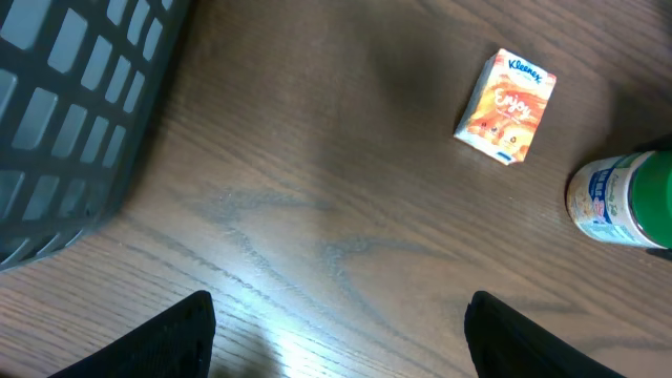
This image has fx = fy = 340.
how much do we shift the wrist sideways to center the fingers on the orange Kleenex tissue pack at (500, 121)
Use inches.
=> From here, 4.7 in to the right.
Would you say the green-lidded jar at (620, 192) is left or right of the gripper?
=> The green-lidded jar at (620, 192)? right.
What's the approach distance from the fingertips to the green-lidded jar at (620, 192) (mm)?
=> That'd be 135 mm.
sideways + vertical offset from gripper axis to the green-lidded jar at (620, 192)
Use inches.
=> Shift 7.6 in to the right and 1.2 in down.
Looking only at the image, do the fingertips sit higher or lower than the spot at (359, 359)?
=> In the image, the fingertips appear higher than the spot at (359, 359).
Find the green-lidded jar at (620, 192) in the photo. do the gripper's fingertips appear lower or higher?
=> In the photo, the gripper's fingertips appear lower than the green-lidded jar at (620, 192).
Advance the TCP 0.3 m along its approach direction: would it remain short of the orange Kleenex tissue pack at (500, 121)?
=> no
